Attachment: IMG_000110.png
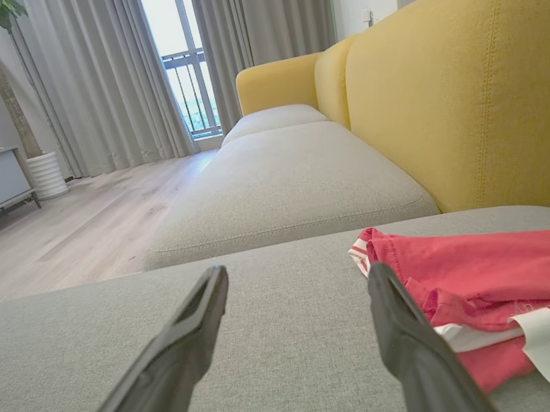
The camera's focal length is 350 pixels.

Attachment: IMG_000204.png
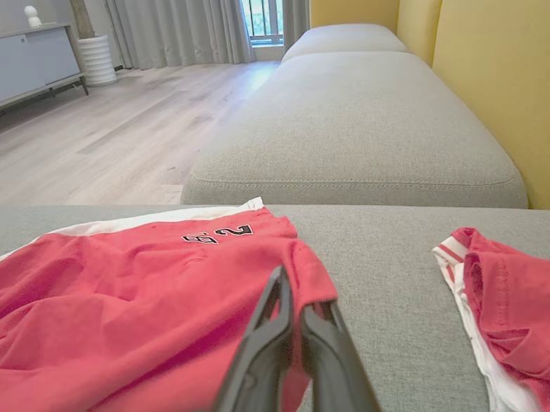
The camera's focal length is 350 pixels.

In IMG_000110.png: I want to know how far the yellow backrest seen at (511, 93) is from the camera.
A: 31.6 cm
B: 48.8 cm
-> B
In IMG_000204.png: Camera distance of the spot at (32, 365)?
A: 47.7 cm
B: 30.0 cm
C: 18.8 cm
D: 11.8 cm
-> C
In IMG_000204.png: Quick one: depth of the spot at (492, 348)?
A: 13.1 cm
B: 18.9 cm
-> B
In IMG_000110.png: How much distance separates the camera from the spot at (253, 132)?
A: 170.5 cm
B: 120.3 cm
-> A
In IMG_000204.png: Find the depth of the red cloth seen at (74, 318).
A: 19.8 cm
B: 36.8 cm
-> A
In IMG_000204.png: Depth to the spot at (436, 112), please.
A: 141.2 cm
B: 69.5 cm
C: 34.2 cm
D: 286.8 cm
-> B
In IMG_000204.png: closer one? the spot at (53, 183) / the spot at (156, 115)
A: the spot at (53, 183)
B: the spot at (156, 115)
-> A
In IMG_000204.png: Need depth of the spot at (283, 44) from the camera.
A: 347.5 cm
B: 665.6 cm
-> A
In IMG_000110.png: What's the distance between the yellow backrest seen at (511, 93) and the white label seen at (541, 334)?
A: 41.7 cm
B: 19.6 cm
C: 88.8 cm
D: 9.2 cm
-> A
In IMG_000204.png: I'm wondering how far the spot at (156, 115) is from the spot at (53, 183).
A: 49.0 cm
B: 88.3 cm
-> B
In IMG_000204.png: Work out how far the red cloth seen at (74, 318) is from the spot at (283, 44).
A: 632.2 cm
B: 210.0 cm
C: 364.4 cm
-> C
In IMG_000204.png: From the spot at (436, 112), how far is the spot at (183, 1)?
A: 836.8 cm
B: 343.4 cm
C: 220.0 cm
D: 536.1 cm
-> B
